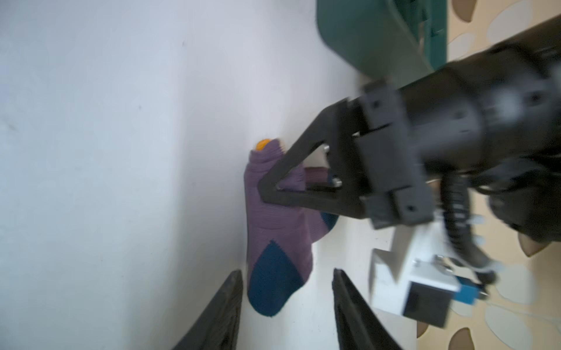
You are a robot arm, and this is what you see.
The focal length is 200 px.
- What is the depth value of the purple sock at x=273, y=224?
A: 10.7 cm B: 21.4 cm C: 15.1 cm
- C: 15.1 cm
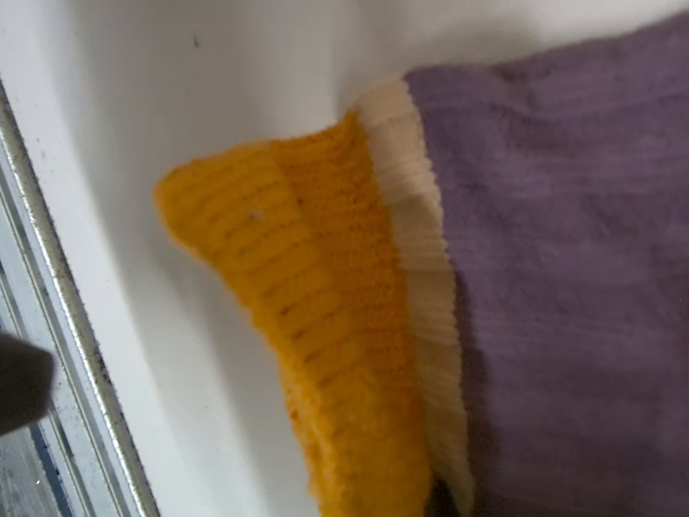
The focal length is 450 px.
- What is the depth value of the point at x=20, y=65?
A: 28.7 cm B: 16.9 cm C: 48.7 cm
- B: 16.9 cm
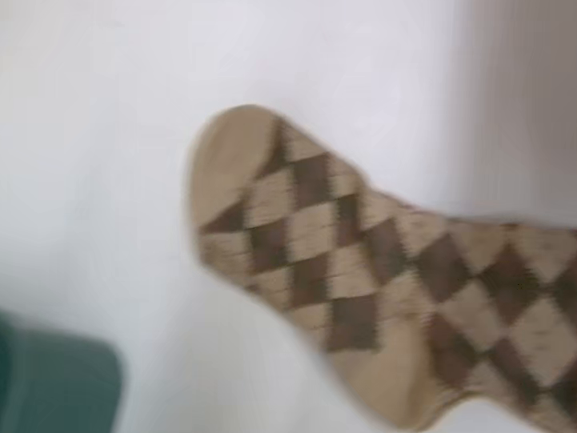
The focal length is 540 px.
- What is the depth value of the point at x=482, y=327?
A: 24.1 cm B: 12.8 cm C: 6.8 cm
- A: 24.1 cm
